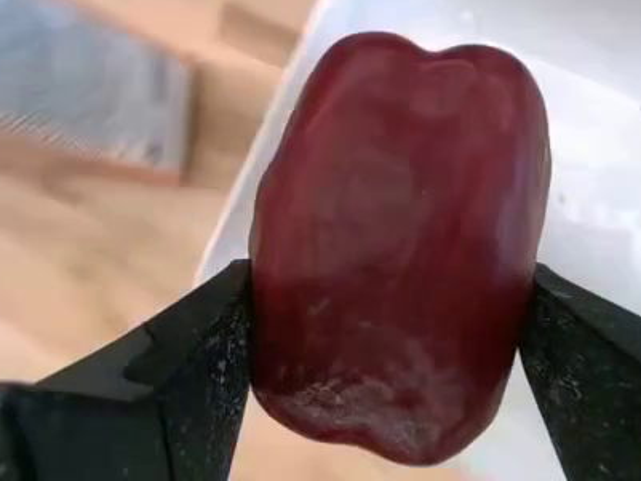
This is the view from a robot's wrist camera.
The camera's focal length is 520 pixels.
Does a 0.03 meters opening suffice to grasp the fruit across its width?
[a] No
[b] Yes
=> a
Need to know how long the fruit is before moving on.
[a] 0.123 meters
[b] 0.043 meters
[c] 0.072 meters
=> c
